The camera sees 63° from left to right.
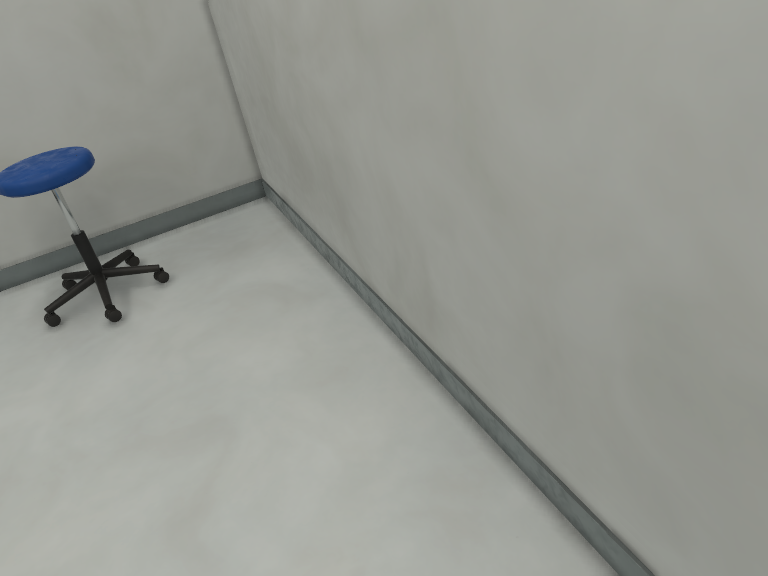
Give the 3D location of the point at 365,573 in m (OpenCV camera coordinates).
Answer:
(-0.037, 0.578, 1.265)

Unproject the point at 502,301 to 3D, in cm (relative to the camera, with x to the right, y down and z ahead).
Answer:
(22.5, 2.6, 118.7)

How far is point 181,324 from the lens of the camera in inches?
86.15

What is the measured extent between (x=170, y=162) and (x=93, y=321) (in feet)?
2.708

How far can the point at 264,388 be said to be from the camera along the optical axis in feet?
5.946

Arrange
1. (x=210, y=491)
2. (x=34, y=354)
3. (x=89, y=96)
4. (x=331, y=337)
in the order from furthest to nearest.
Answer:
(x=89, y=96) → (x=34, y=354) → (x=331, y=337) → (x=210, y=491)

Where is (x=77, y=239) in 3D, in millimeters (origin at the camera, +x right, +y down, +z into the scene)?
(-1133, -179, 2309)

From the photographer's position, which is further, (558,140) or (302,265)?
(302,265)

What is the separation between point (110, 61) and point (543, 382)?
2.214 metres

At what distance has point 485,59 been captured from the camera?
0.929 m

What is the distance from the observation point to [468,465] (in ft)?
4.739

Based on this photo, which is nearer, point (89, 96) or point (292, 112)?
point (292, 112)

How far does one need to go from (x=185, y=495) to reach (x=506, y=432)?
0.792m

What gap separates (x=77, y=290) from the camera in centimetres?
236.2

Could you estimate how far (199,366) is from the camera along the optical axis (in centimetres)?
196.1

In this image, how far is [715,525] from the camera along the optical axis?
2.828 ft

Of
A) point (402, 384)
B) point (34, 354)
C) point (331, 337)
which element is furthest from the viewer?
point (34, 354)

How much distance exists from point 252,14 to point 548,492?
1.671 metres

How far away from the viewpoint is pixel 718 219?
2.155ft

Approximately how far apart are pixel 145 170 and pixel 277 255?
2.531ft

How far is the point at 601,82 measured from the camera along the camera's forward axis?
28.86 inches

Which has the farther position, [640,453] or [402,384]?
[402,384]

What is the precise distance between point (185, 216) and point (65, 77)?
73.9 centimetres
